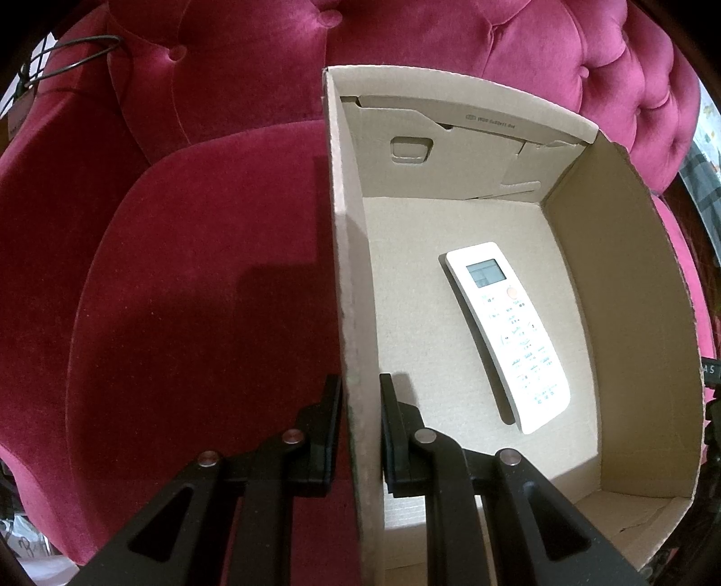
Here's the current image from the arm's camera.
The distance of the cardboard box at <349, 280> from the spot at pixel <353, 299> is about 5 millimetres.
The camera is separated from the spot at pixel <145, 261> by 202 millimetres.
In camera coordinates, the cardboard box at <349, 280> has a depth of 73 millimetres.
The camera is separated from the spot at pixel <186, 112> by 233 millimetres.
The extra depth of the spot at pixel <339, 113> over the spot at pixel <364, 407> is 38 millimetres.
Weighing the spot at pixel <454, 148> against the spot at pixel <353, 299> for camera distance, the nearer is the spot at pixel <353, 299>.
Measured from the camera, the spot at pixel <440, 139> is 160 millimetres away.
A straight line from the spot at pixel <454, 148> to the spot at pixel <145, 261> would be 276 millimetres long.
